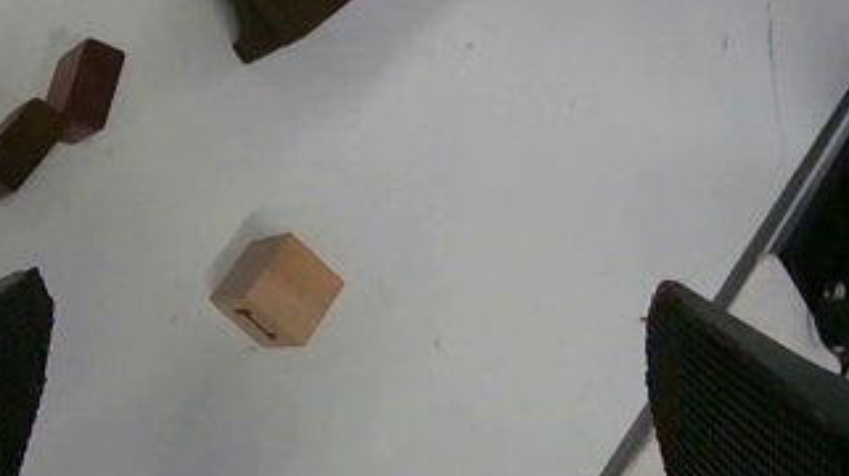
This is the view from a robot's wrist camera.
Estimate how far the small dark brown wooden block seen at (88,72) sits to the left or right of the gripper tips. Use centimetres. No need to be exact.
Something like 9 cm left.

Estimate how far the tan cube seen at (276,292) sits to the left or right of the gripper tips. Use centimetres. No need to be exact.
Something like 3 cm left.

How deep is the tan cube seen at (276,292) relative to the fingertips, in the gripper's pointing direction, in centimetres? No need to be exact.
Looks like 12 cm.

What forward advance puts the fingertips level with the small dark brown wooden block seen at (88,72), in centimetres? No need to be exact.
16 cm in the pointing direction.

